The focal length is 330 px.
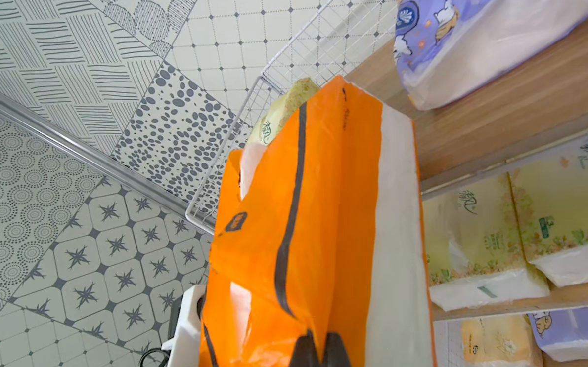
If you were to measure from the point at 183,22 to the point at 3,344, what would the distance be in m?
0.641

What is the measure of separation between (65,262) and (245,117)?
0.498m

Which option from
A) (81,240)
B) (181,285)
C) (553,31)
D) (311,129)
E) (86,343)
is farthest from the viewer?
(181,285)

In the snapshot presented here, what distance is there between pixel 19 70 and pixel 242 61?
0.502 meters

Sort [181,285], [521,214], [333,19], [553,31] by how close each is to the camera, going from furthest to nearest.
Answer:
[181,285]
[333,19]
[521,214]
[553,31]

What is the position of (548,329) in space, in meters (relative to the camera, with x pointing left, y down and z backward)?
(-0.305, 0.162, -0.386)

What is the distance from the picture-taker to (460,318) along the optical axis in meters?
0.304

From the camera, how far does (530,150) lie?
0.144 m

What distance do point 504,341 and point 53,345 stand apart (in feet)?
2.643

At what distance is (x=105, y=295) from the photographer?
0.789 meters

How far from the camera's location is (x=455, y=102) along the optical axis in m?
0.192

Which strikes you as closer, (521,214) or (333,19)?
(521,214)

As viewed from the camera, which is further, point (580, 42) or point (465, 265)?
point (465, 265)

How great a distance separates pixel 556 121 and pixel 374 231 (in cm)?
9.4

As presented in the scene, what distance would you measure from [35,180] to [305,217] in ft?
2.933

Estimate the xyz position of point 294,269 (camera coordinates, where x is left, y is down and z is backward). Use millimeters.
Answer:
(0, 22, -94)

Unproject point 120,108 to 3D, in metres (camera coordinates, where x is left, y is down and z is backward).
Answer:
(0.369, -0.153, -0.731)

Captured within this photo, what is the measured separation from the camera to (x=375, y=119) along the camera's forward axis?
151 mm

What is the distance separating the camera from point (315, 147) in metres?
0.121

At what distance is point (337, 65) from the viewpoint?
1.730 ft

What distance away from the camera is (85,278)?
0.777 metres

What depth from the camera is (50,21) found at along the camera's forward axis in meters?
0.602

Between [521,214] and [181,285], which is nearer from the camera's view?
[521,214]
